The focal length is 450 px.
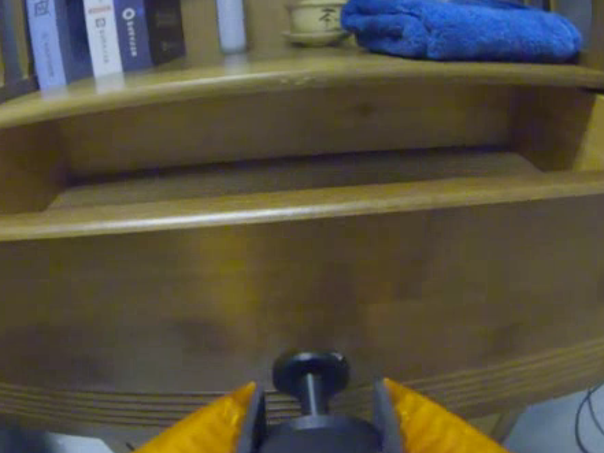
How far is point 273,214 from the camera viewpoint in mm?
126

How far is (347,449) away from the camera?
119 mm

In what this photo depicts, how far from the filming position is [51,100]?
293 millimetres

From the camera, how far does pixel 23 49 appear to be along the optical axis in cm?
36.9

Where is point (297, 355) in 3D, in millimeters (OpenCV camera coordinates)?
(-2, 50, 147)

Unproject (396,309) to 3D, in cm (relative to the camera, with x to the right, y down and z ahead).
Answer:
(3.1, 3.2, 14.3)

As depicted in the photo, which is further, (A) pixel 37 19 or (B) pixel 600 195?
(A) pixel 37 19

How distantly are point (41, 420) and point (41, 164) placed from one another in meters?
0.296

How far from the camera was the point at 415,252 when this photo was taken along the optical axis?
0.133 m

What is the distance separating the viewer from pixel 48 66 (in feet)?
1.284

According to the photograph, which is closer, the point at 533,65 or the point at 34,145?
the point at 533,65

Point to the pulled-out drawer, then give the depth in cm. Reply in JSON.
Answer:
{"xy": [299, 260], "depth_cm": 13.3}

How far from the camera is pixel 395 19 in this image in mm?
310

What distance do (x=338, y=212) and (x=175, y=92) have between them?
0.198 meters

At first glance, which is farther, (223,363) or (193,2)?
(193,2)

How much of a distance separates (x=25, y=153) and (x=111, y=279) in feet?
0.983

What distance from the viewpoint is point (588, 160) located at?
1.012 feet
